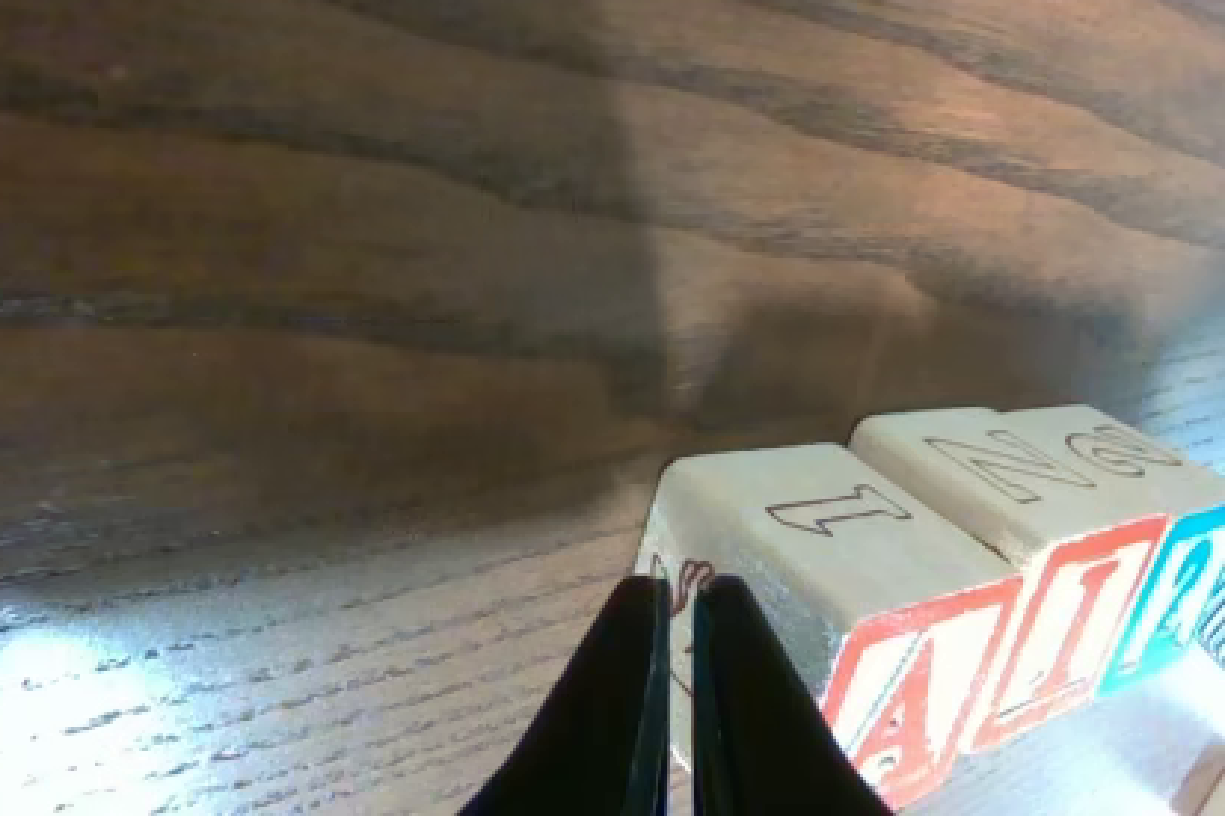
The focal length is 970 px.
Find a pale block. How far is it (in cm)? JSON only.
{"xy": [1045, 505], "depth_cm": 11.2}
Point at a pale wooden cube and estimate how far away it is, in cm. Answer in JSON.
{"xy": [1173, 488], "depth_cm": 12.9}
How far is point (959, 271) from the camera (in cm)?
12.7
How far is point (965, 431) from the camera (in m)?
0.130
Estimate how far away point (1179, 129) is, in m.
0.147
